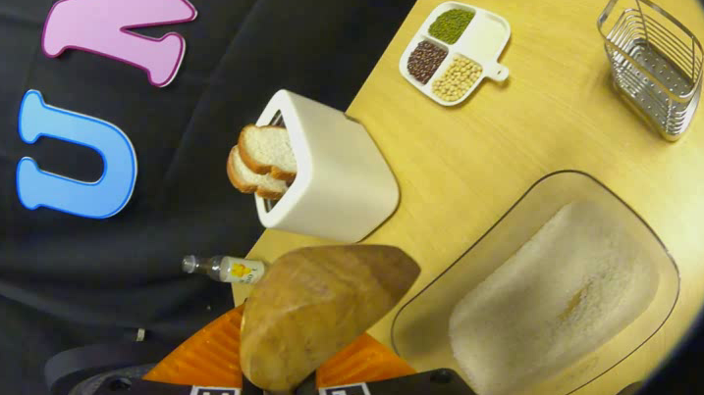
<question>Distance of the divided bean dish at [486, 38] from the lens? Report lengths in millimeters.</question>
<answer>340 millimeters.</answer>
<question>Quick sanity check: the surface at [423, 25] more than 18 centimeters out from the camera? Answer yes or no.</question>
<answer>Yes.</answer>
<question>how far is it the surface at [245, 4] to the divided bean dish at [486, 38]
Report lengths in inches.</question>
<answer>16.6 inches.</answer>
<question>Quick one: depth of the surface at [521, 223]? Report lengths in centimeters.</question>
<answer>29.4 centimeters.</answer>
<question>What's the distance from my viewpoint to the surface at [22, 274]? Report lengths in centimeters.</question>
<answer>47.9 centimeters.</answer>
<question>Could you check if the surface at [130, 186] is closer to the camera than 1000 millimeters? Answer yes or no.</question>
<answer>Yes.</answer>
